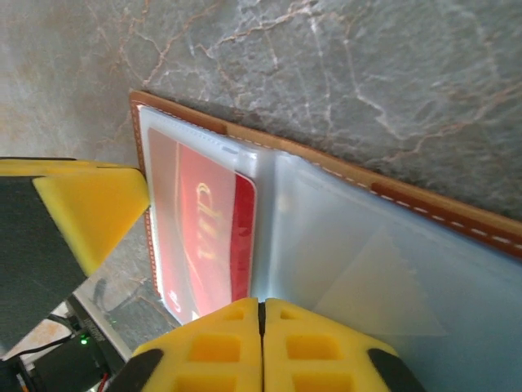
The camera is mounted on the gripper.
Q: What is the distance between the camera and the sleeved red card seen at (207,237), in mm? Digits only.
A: 104
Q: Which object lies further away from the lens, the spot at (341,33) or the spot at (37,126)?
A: spot at (37,126)
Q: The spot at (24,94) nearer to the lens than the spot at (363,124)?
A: No.
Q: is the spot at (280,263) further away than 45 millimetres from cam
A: Yes.
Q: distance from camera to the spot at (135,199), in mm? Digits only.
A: 122
